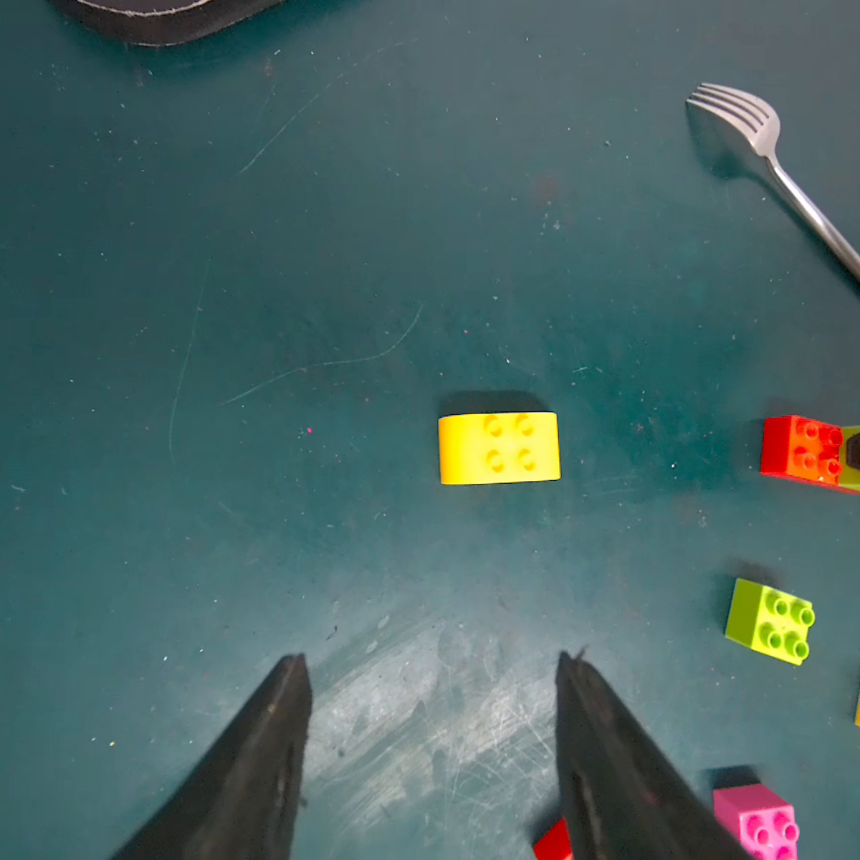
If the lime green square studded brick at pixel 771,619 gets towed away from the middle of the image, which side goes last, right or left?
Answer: left
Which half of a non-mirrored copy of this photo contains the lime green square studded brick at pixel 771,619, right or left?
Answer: right
